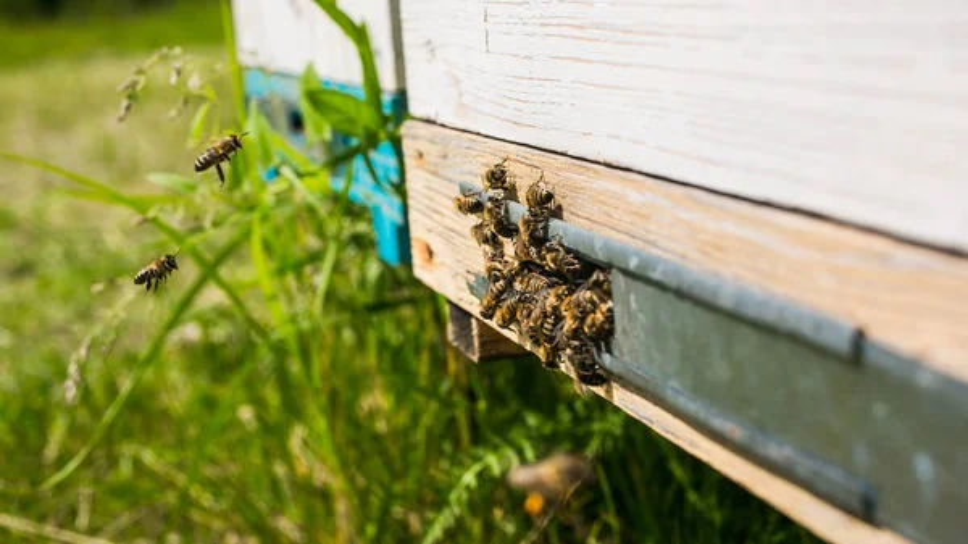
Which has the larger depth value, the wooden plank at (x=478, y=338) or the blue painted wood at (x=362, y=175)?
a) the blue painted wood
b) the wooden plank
a
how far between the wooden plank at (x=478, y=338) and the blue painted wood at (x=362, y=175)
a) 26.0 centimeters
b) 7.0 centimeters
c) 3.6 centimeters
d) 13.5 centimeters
a
